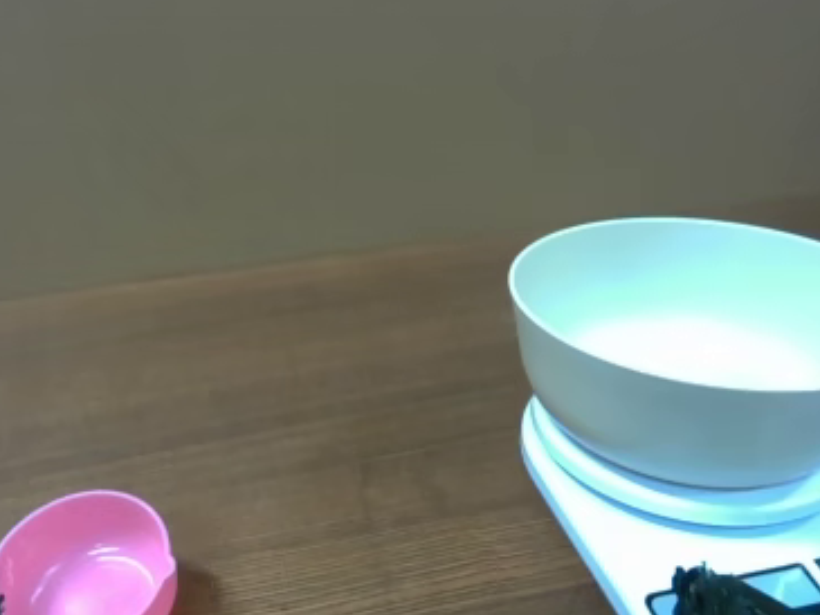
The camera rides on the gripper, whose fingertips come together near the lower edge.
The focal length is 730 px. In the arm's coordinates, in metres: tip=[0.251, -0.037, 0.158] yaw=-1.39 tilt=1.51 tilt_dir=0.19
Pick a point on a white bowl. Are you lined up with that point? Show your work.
White bowl: at (722, 351)
Going straight down, the gripper lands: below the image
Gap right in the image ≈ 0.181 m
Gap up in the image ≈ 0.260 m
Image right, in the arm's axes = (cos(yaw), sin(yaw)) = (cos(-1.39), sin(-1.39)) = (0.180, -0.984)
Image up, in the arm's axes = (-sin(yaw), cos(yaw)) = (0.984, 0.180)
Move = gap right × image right + gap up × image up = 0.181 × (0.180, -0.984) + 0.260 × (0.984, 0.180) = (0.288, -0.131) m
Goal = tip + move = (0.251, -0.037) + (0.288, -0.131) = (0.539, -0.168) m
Distance to move = √(0.288² + (-0.131)²) = 0.316 m
Lined up (within 0.02 m)? 0.316 ≥ 0.02, so no
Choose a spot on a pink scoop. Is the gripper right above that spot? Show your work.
Pink scoop: at (84, 586)
Going straight down, the gripper lands: below the image
Gap right in the image ≈ -0.127 m
Gap up in the image ≈ 0.152 m
Image right, in the arm's axes = (cos(yaw), sin(yaw)) = (cos(-1.39), sin(-1.39)) = (0.180, -0.984)
Image up, in the arm's axes = (-sin(yaw), cos(yaw)) = (0.984, 0.180)
Move = gap right × image right + gap up × image up = -0.127 × (0.180, -0.984) + 0.152 × (0.984, 0.180) = (0.127, 0.152) m
Goal = tip + move = (0.251, -0.037) + (0.127, 0.152) = (0.378, 0.115) m
Distance to move = √(0.127² + 0.152²) = 0.198 m
Lined up (within 0.02 m)? 0.198 ≥ 0.02, so no
